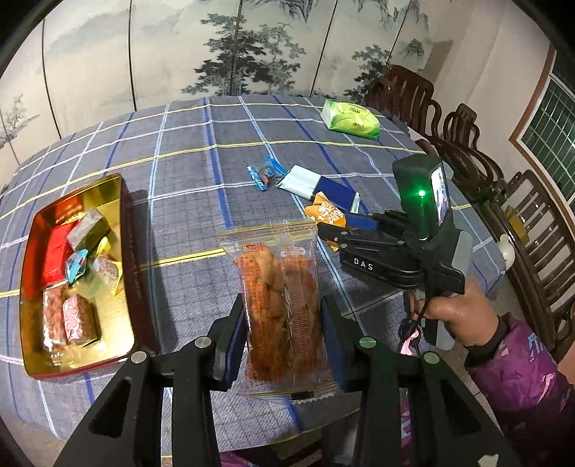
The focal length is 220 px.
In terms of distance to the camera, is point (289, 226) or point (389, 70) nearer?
point (289, 226)

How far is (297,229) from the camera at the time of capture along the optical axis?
0.13m

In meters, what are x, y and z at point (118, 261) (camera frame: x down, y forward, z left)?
(0.020, 0.201, 0.192)

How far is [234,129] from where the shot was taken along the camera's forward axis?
404 mm

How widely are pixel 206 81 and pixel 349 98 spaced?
36.08 inches

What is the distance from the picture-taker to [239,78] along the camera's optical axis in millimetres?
846

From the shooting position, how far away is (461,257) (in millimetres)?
146

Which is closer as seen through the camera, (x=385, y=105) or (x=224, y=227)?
(x=224, y=227)

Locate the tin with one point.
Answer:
(122, 201)

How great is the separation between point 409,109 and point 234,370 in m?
1.78

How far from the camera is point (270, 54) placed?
2.591 feet

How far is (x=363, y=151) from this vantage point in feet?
1.46

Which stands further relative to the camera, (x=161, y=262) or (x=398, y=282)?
(x=161, y=262)

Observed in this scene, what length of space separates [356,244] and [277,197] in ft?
0.49

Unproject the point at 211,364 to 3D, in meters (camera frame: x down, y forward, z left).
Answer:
(0.043, 0.069, 0.027)

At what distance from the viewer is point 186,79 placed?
29.39 inches

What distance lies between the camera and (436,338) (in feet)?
0.64

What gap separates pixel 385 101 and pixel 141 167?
53.45 inches

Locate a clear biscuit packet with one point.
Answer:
(282, 305)
